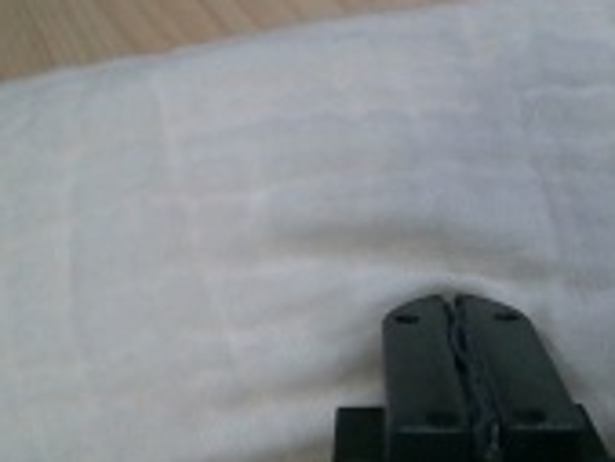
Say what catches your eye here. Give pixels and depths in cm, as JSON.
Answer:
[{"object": "cloth", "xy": [485, 176], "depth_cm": 9.7}]

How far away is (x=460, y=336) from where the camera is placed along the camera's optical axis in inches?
3.48

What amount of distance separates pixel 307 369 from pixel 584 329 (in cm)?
3.2

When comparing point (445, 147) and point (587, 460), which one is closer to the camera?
point (587, 460)

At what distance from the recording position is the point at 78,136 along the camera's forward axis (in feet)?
0.359

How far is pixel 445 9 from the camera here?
0.135 meters

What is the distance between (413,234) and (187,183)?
0.029 metres

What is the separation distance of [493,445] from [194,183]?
0.163 ft

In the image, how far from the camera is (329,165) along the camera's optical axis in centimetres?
10.3

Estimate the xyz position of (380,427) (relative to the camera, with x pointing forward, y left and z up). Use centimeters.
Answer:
(7.9, -0.7, -2.0)

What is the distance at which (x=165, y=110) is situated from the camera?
0.126 metres

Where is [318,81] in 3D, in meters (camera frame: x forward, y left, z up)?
(0.125, -0.002, 0.023)

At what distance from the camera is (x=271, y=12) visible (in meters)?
0.149

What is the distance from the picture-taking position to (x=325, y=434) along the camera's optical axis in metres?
0.088

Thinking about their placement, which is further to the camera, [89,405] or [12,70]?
[12,70]

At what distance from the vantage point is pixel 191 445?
0.088 metres

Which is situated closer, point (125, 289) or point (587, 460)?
point (587, 460)
